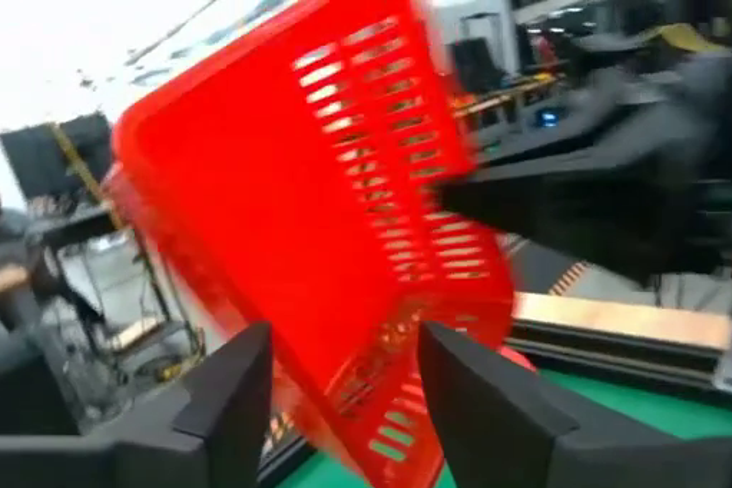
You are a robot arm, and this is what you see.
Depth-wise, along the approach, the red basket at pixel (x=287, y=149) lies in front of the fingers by 3 in.
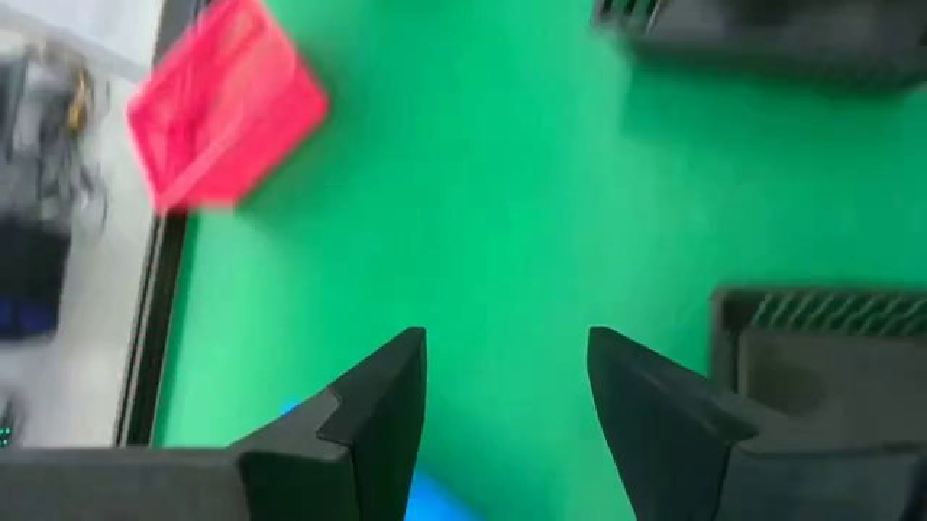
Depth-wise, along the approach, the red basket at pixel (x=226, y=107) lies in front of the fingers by 13 in.
